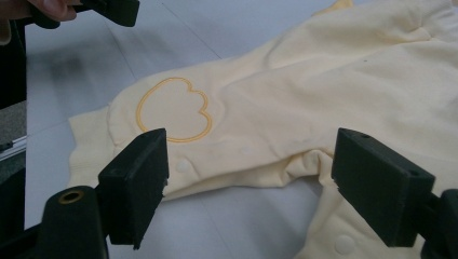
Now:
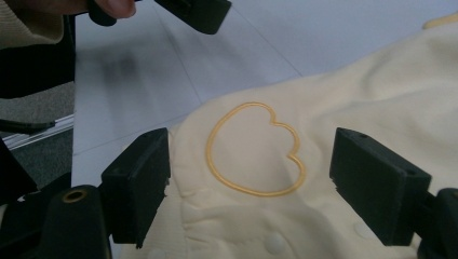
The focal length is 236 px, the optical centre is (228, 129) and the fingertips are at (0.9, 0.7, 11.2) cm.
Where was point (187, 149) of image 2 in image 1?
[119, 113]
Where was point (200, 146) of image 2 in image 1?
[131, 111]
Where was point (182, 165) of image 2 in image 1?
[114, 123]
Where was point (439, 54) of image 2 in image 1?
[316, 35]
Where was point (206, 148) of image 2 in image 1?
[136, 112]
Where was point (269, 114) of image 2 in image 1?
[187, 85]
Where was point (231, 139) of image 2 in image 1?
[156, 104]
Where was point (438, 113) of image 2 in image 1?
[310, 75]
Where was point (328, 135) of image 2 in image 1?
[231, 95]
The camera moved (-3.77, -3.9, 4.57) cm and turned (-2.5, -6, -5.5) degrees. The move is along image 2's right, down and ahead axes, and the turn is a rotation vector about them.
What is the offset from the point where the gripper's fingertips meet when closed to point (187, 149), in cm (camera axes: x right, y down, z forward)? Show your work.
Same point in image 1: (119, 113)
Lens distortion: small
Without the rotation = (119, 113) rotated by (2.5, 6, 5.5) degrees = (150, 95)
Shift in y = 95 - 149 = -54 px
Pixels from centre = 95 - 129 = -34 px
Depth = (focal length * move down - pixels from centre * move ahead) / shift = (236 * (-3.9) - (-34) * 4.57) / (-54) = (-920.4 - (-155.38)) / (-54) = -765.02 / (-54) = 14.2 cm
Right of the camera = (x - centre x) * depth / focal length = (187 - 228) * 14.2 / 236 = -2.5 cm
Down from the camera = (y - centre y) * depth / focal length = (149 - 129) * 14.2 / 236 = 1.2 cm
From the fingertips = (right, down, depth) - fingertips = (-2.5, 1.2, 14.2) - (0.9, 0.7, 11.2) = (-3.4, 0.5, 3.0) cm
Between the fingers? no
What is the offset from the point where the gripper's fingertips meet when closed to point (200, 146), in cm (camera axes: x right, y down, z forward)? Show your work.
Same point in image 1: (131, 111)
Lens distortion: small
Without the rotation = (131, 111) rotated by (2.5, 6, 5.5) degrees = (161, 94)
Shift in y = 94 - 146 = -52 px
Pixels from centre = 94 - 129 = -35 px
Depth = (focal length * move down - pixels from centre * move ahead) / shift = (236 * (-3.9) - (-35) * 4.57) / (-52) = (-920.4 - (-159.95)) / (-52) = -760.45 / (-52) = 14.6 cm
Right of the camera = (x - centre x) * depth / focal length = (200 - 228) * 14.6 / 236 = -1.7 cm
Down from the camera = (y - centre y) * depth / focal length = (146 - 129) * 14.6 / 236 = 1.1 cm
From the fingertips = (right, down, depth) - fingertips = (-1.7, 1.1, 14.6) - (0.9, 0.7, 11.2) = (-2.6, 0.4, 3.4) cm
Between the fingers? no
